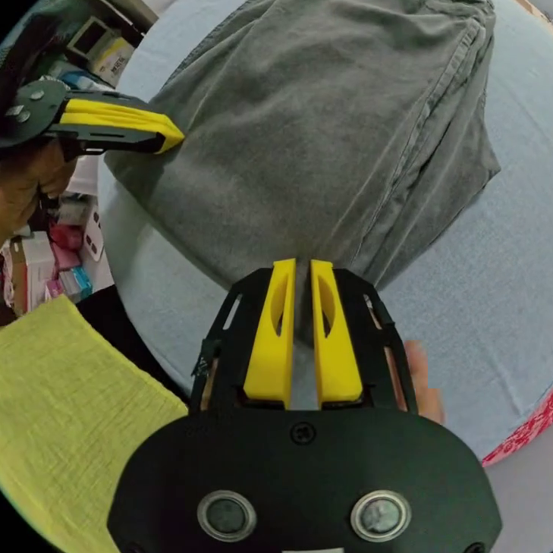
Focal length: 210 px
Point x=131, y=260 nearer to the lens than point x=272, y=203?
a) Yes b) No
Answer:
b
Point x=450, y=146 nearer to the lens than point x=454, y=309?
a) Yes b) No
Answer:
a
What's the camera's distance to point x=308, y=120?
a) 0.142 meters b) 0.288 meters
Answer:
a
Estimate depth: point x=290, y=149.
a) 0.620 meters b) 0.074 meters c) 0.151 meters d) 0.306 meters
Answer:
c
